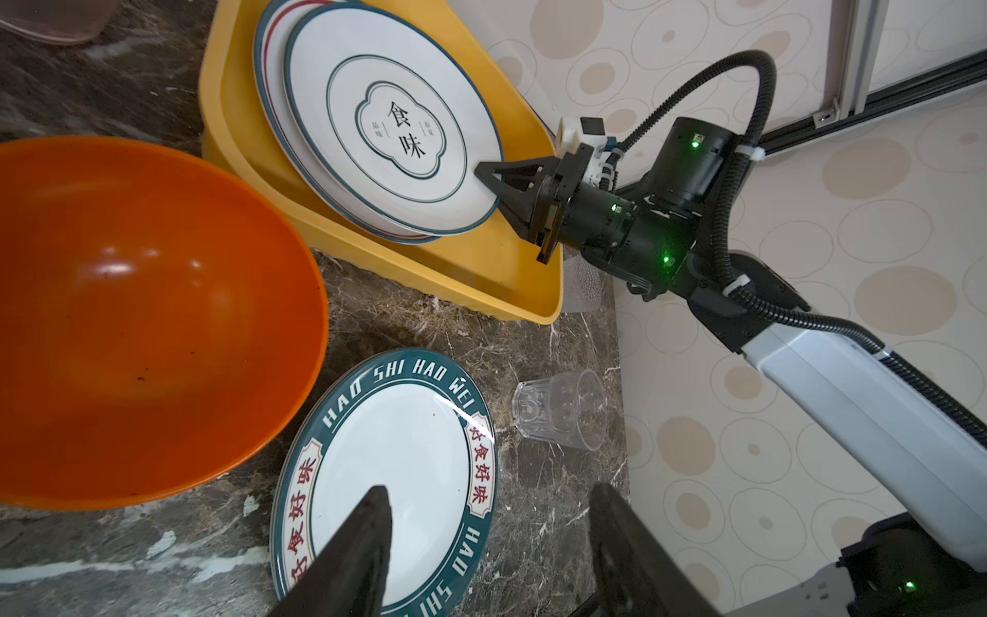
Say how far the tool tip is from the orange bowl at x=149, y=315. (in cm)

16.6 cm.

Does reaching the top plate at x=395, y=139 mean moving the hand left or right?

Left.

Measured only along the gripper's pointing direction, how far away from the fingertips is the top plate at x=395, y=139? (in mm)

273 mm.

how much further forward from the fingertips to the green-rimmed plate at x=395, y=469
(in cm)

13.0 cm.

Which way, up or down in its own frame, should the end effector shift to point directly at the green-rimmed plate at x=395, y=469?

Down.

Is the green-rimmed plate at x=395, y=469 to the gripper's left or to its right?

Left.

